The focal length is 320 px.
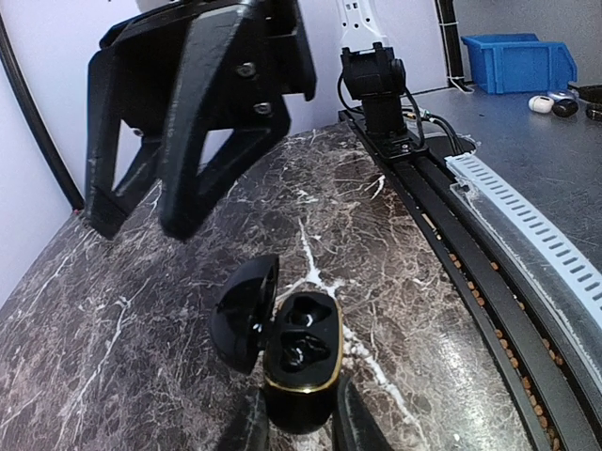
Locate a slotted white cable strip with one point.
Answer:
[527, 226]

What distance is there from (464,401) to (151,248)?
1.341ft

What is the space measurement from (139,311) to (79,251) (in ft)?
0.952

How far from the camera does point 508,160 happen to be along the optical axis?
13.66 inches

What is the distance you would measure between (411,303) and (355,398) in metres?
0.179

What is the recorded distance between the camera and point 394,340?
0.214 m

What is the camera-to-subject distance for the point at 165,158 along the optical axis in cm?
9.3

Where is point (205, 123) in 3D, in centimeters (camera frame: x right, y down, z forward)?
(-2.8, -3.3, 9.6)

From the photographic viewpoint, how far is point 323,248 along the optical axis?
1.056 feet

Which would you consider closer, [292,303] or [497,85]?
[292,303]

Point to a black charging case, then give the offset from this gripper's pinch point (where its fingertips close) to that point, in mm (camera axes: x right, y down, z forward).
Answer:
(301, 361), offset (0, -16, -7)

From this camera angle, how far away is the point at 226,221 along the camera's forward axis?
0.424 meters

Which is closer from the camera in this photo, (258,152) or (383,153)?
(258,152)

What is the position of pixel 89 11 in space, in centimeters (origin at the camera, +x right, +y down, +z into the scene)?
(-45.2, -47.9, 50.6)

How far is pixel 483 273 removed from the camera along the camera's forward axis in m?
0.233

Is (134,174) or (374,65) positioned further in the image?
(374,65)

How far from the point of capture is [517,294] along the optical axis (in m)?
0.210

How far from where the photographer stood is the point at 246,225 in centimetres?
39.7

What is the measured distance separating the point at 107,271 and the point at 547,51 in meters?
0.896

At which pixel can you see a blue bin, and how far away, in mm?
(517, 61), 486 mm
